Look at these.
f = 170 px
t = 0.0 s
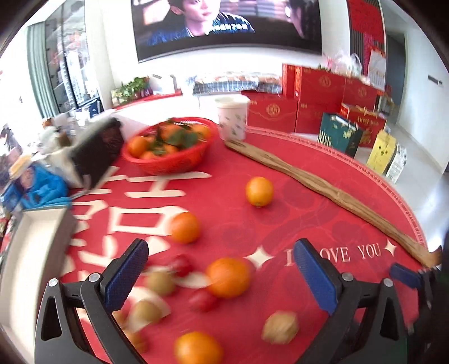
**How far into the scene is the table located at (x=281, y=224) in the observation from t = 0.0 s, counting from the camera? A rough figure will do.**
Approximately 19 centimeters.

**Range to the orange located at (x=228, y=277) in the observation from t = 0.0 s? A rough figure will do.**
Roughly 13 centimeters.

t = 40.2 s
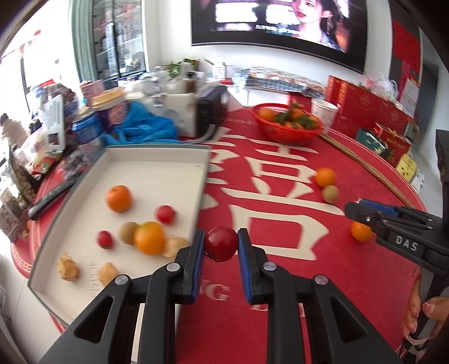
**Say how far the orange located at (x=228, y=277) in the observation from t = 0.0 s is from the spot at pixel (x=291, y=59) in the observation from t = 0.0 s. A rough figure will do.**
About 191 centimeters.

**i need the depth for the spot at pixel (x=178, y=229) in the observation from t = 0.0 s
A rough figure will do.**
The depth is 17 centimeters.

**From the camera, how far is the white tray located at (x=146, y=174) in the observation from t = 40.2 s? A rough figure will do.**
Close to 26 centimeters.

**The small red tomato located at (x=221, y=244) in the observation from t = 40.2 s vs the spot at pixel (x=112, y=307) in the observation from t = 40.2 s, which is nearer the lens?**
The spot at pixel (x=112, y=307) in the observation from t = 40.2 s is closer to the camera.

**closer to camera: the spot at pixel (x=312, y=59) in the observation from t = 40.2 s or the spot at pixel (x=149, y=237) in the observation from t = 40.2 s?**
The spot at pixel (x=149, y=237) in the observation from t = 40.2 s is nearer.

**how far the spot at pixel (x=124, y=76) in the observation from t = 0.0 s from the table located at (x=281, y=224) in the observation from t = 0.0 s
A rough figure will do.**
Approximately 220 centimeters.

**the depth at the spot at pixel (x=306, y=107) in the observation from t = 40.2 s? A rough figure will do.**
Estimated at 113 centimeters.

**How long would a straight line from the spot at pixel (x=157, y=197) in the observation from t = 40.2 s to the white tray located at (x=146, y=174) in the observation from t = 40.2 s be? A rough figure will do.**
approx 6 centimeters

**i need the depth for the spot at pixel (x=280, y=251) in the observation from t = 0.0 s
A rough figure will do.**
Depth: 17 centimeters.

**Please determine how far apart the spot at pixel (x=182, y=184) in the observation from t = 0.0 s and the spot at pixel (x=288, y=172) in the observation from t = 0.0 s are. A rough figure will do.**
I'd say 17 centimeters.

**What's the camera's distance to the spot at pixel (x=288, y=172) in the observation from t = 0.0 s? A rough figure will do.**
Approximately 25 centimeters.

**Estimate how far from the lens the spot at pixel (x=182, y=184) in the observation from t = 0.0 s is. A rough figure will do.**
It's roughly 26 centimeters from the lens.

